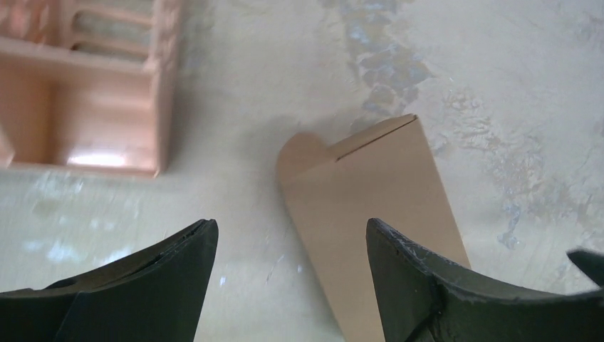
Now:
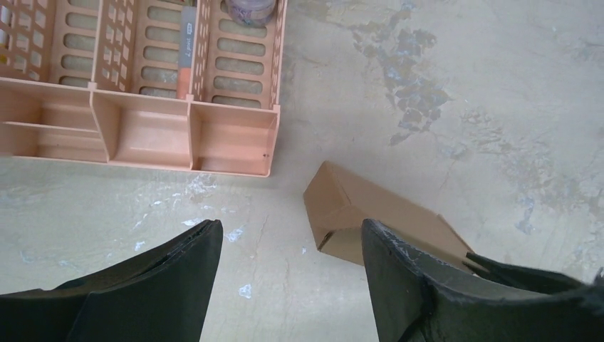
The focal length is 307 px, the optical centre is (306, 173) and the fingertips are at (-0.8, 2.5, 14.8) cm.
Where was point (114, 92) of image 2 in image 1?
out of view
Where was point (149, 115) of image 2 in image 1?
out of view
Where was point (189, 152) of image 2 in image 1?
[5, 133]
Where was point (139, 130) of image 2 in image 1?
out of view
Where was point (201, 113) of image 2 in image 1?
[35, 68]
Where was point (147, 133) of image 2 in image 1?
out of view
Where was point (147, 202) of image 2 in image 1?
out of view
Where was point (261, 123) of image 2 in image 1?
[136, 90]
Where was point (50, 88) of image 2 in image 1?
out of view
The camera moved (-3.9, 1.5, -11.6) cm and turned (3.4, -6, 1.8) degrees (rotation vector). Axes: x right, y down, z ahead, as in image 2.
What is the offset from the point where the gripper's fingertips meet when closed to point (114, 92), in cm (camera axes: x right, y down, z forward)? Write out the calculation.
Match in image 1: out of view, so can't triangulate
Depth ~ 26.1 cm
Right of the camera ~ -16.5 cm
Down from the camera ~ -7.0 cm
Offset = (right, down, depth) - fingertips = (-16.5, -7.0, 26.1) - (-0.8, 2.5, 14.8) = (-15.7, -9.5, 11.3) cm
Would the fingertips close on that exact spot? no
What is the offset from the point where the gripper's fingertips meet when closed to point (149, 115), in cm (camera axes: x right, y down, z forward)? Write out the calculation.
Match in image 1: out of view, so can't triangulate
Depth ~ 32.7 cm
Right of the camera ~ -16.9 cm
Down from the camera ~ -6.3 cm
Offset = (right, down, depth) - fingertips = (-16.9, -6.3, 32.7) - (-0.8, 2.5, 14.8) = (-16.1, -8.8, 17.9) cm
Would the fingertips close on that exact spot? no
